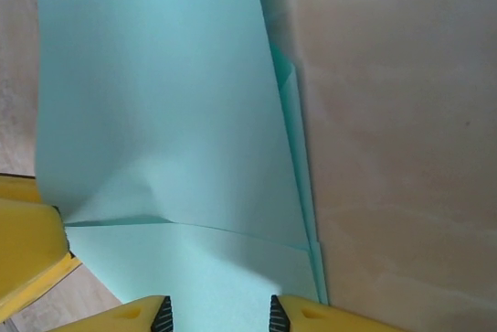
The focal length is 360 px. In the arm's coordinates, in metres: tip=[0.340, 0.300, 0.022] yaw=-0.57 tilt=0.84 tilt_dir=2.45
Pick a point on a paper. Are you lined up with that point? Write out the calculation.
Paper: at (163, 167)
Spot straight below the gripper: (253, 292)
Gap right in the picture ≈ -0.039 m
Gap up in the picture ≈ 0.027 m
Picture right, in the arm's axes = (cos(yaw), sin(yaw)) = (cos(-0.57), sin(-0.57)) = (0.842, -0.540)
Picture up, in the arm's axes = (-sin(yaw), cos(yaw)) = (0.540, 0.842)
Move = gap right × picture right + gap up × picture up = -0.039 × (0.842, -0.540) + 0.027 × (0.540, 0.842) = (-0.018, 0.044) m
Target = tip + move = (0.340, 0.300) + (-0.018, 0.044) = (0.322, 0.344) m
Distance to move = √((-0.018)² + 0.044²) = 0.048 m
Lined up (within 0.02 m)? 0.048 ≥ 0.02, so no
